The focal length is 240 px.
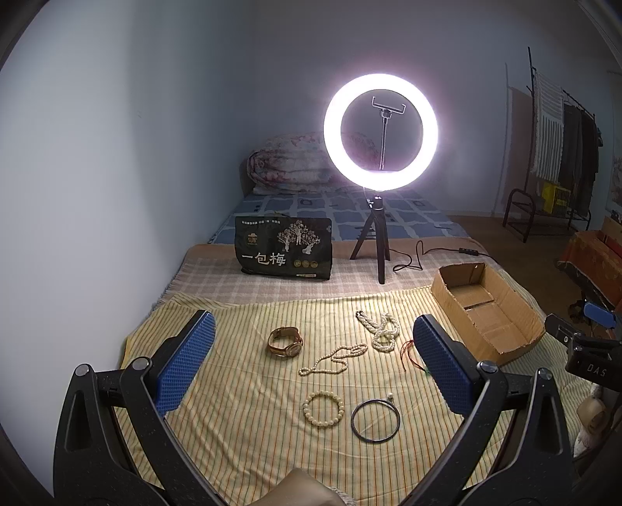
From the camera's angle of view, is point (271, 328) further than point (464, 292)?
No

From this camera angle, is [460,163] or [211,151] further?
[460,163]

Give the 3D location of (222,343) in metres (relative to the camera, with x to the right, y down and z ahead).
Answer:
(-0.164, 0.179, 0.393)

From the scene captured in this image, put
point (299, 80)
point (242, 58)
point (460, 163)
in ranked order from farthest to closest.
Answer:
point (460, 163) → point (299, 80) → point (242, 58)

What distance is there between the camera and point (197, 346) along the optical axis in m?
0.090

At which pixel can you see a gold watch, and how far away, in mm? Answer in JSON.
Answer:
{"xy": [285, 343], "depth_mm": 407}

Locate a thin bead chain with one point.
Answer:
(335, 358)

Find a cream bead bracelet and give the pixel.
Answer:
(324, 405)

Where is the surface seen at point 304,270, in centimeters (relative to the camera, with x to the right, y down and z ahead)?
(-1.6, 5.9, 56.9)

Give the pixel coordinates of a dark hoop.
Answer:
[375, 419]

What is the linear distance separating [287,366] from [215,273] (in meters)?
0.343

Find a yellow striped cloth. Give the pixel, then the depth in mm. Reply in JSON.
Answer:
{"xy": [241, 440], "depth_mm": 239}

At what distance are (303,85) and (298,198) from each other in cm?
89.5

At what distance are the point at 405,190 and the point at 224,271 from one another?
122.1 centimetres

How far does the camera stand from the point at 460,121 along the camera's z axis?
1.525 metres

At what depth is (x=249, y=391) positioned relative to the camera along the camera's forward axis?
315mm

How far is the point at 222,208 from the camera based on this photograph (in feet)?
3.160

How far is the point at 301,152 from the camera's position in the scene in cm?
119.9

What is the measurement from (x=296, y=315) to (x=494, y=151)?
228.9 cm

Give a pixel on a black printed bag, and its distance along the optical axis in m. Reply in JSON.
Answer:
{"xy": [284, 253], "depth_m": 0.567}

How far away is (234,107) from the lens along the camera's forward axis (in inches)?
40.96

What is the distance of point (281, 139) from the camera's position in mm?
1192

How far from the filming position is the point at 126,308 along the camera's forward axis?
0.373 m
